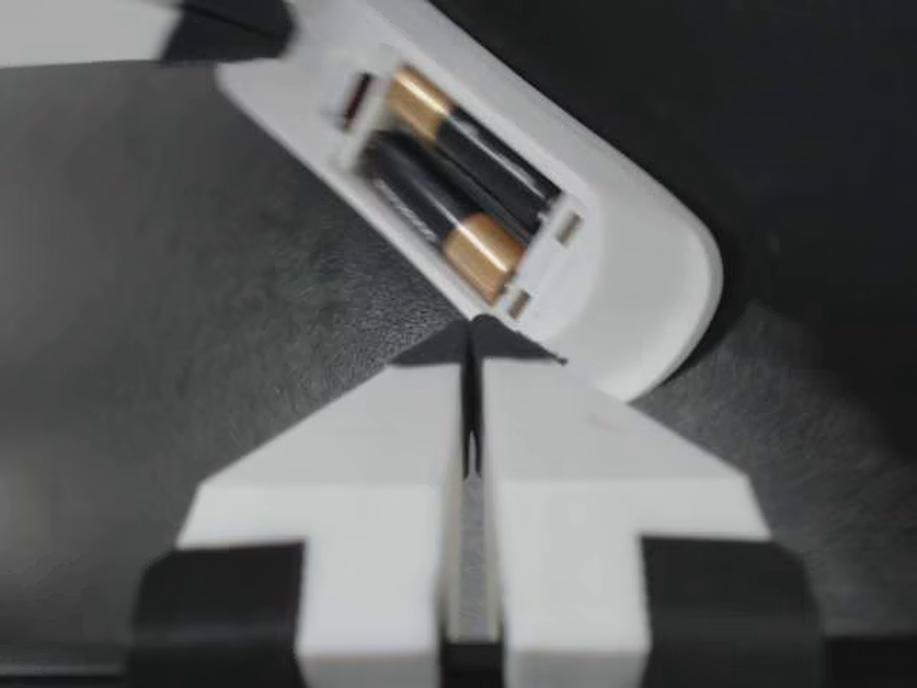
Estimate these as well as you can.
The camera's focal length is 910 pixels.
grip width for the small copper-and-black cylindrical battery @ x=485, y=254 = 0.5 inches.
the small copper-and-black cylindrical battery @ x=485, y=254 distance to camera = 7.7 inches.
